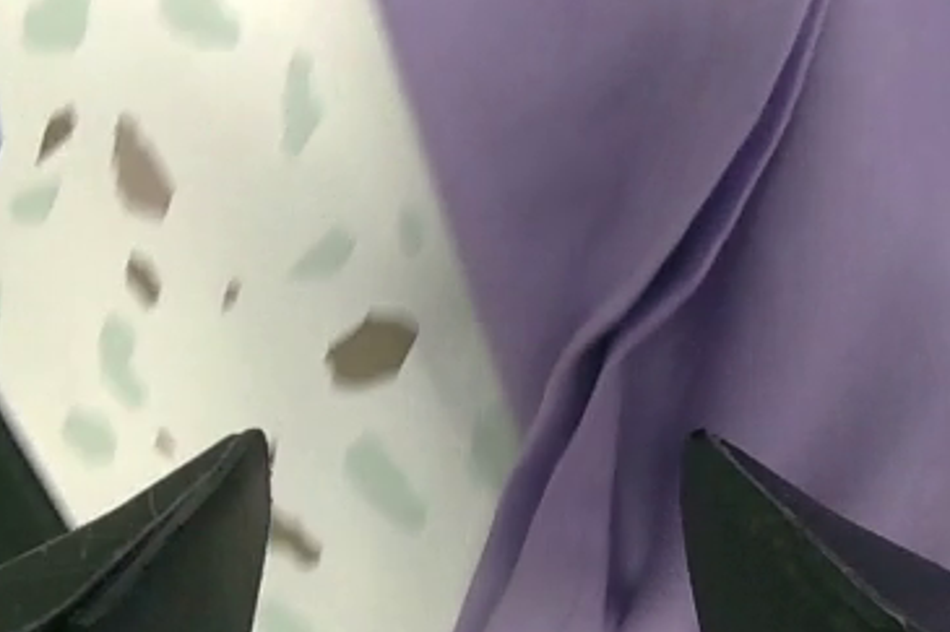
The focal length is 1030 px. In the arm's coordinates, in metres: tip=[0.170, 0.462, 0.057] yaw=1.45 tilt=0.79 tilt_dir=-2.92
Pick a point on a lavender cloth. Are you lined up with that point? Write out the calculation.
Lavender cloth: at (857, 113)
Where the gripper would land, going straight down: (543, 407)
Offset right in the picture: about 0.052 m
Offset up in the picture: about 0.052 m
Picture right, in the arm's axes = (cos(yaw), sin(yaw)) = (cos(1.45), sin(1.45)) = (0.121, 0.993)
Picture up, in the arm's axes = (-sin(yaw), cos(yaw)) = (-0.993, 0.121)
Move = offset right * picture right + offset up * picture up = 0.052 * (0.121, 0.993) + 0.052 * (-0.993, 0.121) = (-0.045, 0.058) m
New position = tip + move = (0.170, 0.462) + (-0.045, 0.058) = (0.125, 0.520) m
Distance to move = sqrt((-0.045)^2 + 0.058^2) = 0.073 m
Lined up (within 0.02 m)? 0.073 >= 0.02, so no
